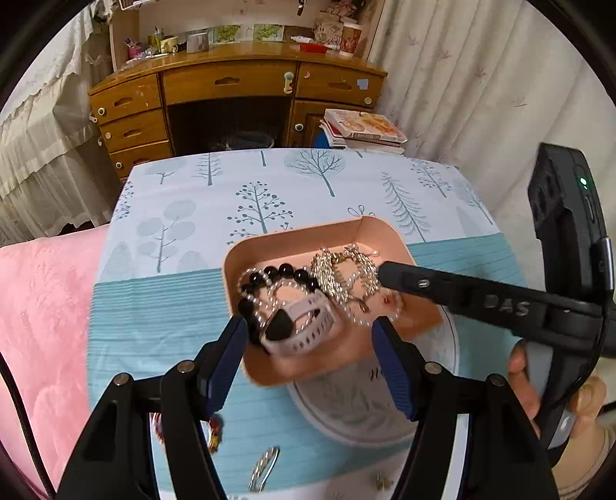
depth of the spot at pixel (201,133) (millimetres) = 1002
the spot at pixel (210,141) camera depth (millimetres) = 1015
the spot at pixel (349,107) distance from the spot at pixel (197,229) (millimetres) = 844
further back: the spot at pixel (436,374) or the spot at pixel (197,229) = spot at pixel (197,229)
